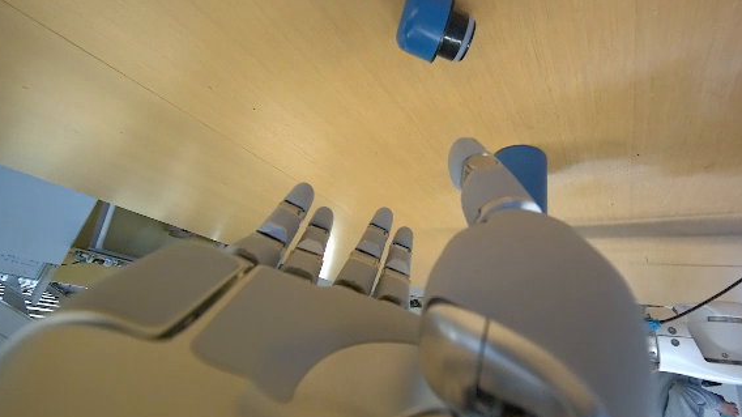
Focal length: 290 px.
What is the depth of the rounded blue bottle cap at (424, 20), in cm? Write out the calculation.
Actual span ≈ 3.1 cm
Endpoints: (403, 13), (445, 27)
Span in pixels = √((445 - 403)² + (27 - 13)²) = 44 px
Distance from the camera = focal length · actual span / span in pixels = 290 · 3.1 / 44 = 20.4 cm
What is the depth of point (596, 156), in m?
0.347
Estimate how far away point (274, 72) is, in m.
0.320
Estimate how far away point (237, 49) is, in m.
0.300
